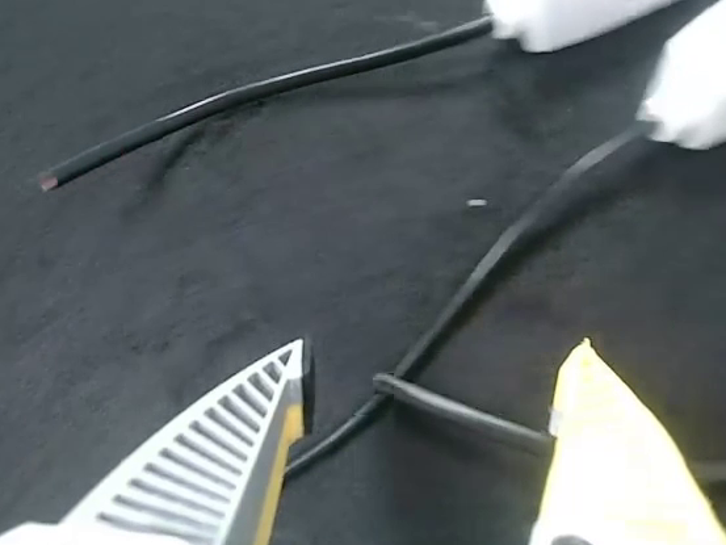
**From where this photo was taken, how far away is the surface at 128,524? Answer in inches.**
About 3.1 inches.

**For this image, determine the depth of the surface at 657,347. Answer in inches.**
About 5.8 inches.

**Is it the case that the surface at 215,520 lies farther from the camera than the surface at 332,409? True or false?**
False.

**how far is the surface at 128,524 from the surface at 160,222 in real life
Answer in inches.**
About 4.1 inches.

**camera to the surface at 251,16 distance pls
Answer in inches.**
About 7.2 inches.

